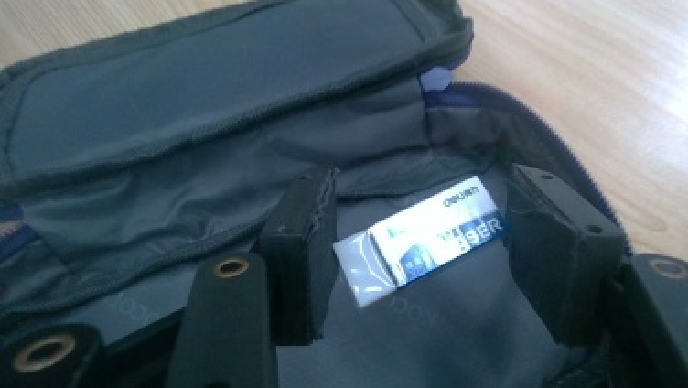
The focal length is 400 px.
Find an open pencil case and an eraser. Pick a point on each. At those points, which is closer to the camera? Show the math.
Open pencil case: at (220, 129), depth ~ 14.8 cm
Eraser: at (425, 238), depth ~ 9.1 cm
Comparison: 9.1 < 14.8
Answer: eraser
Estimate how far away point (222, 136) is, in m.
0.150
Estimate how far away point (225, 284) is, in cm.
6.3
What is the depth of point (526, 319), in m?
0.134
